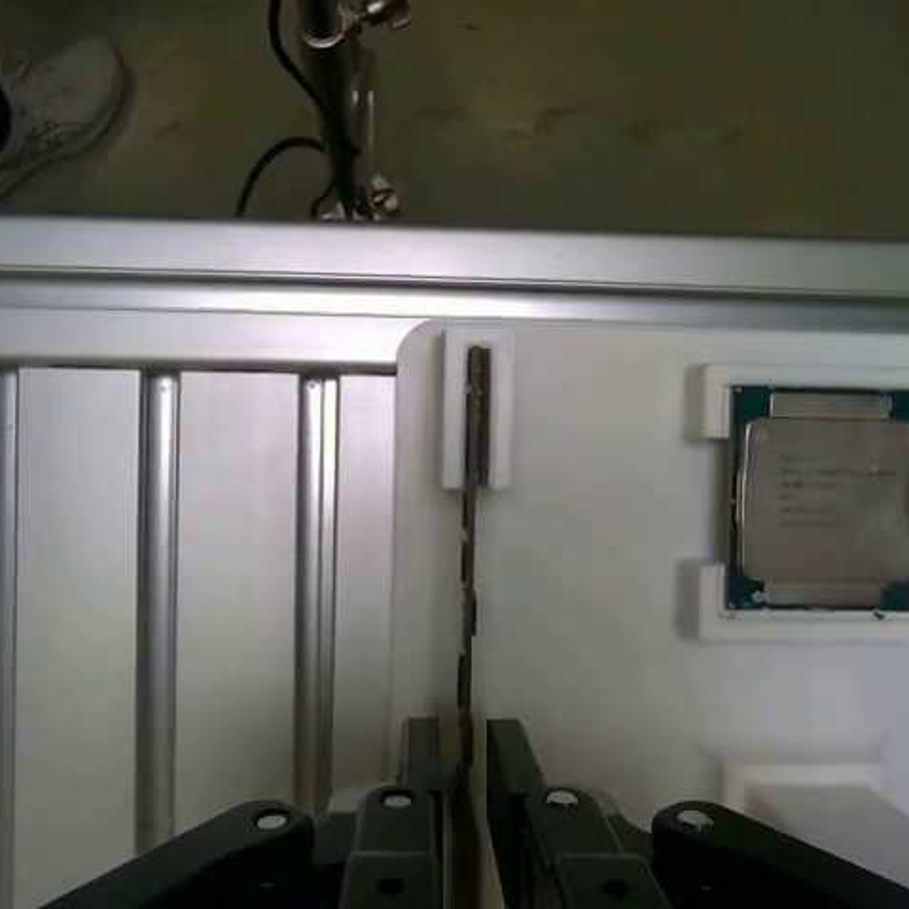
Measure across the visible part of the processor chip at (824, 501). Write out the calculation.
Physical size: about 5.1 cm
Edge pixels: (821, 609), (828, 390)
Size in the image = sqrt((828 - 821)^2 + (609 - 390)^2) = 219 px
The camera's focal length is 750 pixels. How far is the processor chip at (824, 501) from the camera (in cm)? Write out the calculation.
Depth = focal length * physical size / size in the image = 750 * 5.1 / 219 = 17.5 cm
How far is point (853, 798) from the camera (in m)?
0.171
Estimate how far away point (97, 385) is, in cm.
18.3
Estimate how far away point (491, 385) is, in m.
0.157
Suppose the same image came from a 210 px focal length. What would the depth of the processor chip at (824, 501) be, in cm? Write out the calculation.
Depth = focal length * physical size / size in the image = 210 * 5.1 / 219 = 4.9 cm
